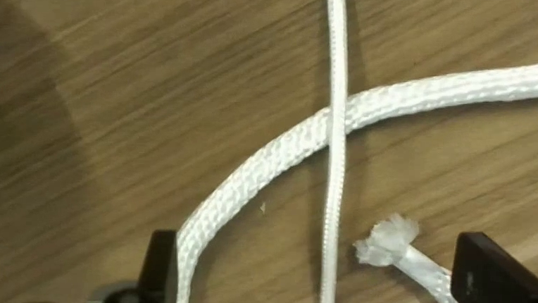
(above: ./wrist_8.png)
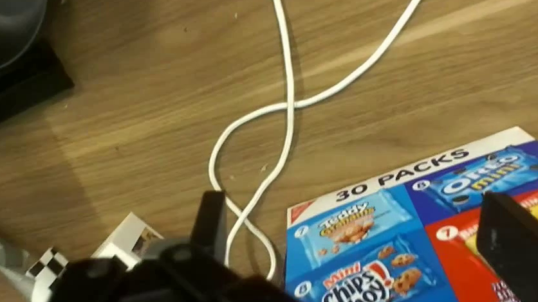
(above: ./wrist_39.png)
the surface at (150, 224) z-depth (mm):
528
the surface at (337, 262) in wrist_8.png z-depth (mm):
238
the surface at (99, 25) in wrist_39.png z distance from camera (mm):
442
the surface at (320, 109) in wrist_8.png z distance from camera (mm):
225
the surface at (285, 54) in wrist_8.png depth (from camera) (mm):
220
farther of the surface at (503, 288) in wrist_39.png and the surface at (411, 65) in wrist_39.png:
surface at (411, 65) in wrist_39.png
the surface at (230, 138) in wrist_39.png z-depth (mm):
479
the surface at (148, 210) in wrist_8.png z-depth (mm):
224
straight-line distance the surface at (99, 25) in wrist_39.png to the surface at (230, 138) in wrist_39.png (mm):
165
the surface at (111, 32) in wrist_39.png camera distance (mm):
444
